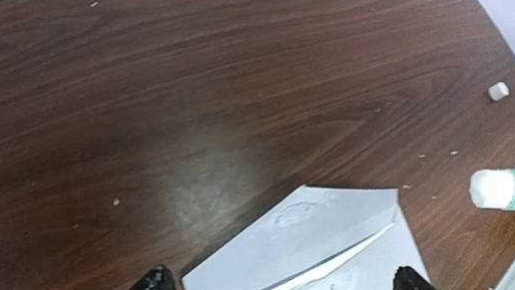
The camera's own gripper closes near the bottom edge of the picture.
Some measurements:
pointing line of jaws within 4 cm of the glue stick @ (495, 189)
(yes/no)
No.
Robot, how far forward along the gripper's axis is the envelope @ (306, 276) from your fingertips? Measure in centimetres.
The envelope @ (306, 276) is 11.9 cm ahead.
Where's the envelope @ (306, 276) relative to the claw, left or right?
The answer is right.
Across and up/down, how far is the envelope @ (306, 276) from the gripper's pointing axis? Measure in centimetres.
Move 1.9 cm to the right and 14.8 cm down.
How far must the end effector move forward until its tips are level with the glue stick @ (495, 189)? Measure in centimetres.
The glue stick @ (495, 189): 5.7 cm.
